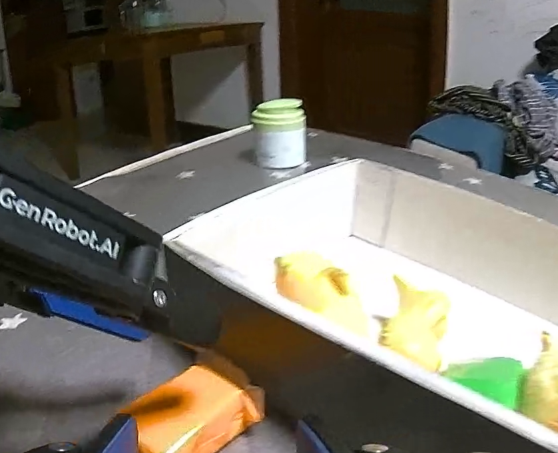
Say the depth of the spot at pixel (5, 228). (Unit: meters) It's about 0.091 meters away.
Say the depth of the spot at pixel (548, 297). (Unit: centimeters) It's 30.4 centimeters away.
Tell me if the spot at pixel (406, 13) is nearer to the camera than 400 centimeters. Yes.
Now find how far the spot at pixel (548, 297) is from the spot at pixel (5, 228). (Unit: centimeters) About 32.6 centimeters.
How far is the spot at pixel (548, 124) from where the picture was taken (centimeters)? 136.4 centimeters or so.
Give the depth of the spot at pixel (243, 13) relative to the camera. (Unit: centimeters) Roughly 246.3 centimeters.
